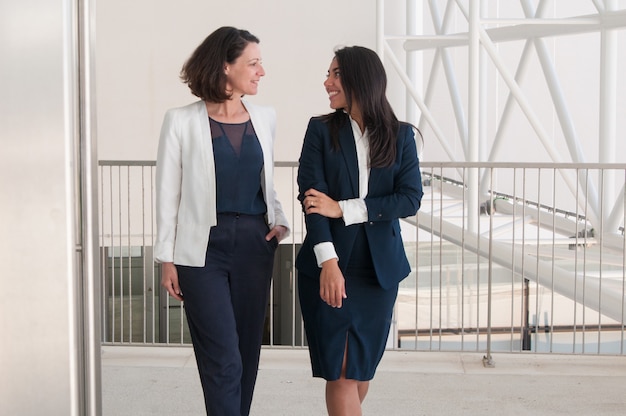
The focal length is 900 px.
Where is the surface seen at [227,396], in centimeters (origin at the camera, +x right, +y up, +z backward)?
(-29, -63, -301)

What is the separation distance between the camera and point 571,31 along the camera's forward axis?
9.11 m

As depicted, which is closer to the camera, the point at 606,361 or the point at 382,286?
the point at 382,286

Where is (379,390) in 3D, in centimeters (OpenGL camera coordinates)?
(37, -100, -493)

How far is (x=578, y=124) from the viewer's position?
502 inches

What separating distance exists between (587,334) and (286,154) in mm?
5788

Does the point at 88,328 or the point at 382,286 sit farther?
the point at 382,286

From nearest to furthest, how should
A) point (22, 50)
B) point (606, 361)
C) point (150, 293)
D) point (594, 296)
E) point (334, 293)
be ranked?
1. point (22, 50)
2. point (334, 293)
3. point (606, 361)
4. point (594, 296)
5. point (150, 293)

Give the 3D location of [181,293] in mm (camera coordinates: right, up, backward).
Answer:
(-453, -295, -3086)

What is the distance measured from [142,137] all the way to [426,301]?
20.4 ft

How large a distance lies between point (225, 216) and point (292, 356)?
110 inches

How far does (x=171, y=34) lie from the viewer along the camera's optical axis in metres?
12.9

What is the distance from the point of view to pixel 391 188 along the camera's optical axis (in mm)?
3014

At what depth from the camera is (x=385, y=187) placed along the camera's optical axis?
3.00m

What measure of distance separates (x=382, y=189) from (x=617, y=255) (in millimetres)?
4694

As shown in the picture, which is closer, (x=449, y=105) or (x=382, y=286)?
(x=382, y=286)

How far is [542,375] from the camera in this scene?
5.27 m

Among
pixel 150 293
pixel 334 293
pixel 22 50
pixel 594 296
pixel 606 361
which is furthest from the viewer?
pixel 150 293

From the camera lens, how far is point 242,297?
10.2ft

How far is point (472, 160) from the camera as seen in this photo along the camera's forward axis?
9547 millimetres

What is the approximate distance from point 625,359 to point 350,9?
8645mm

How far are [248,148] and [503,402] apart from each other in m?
2.38

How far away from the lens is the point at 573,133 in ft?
28.4
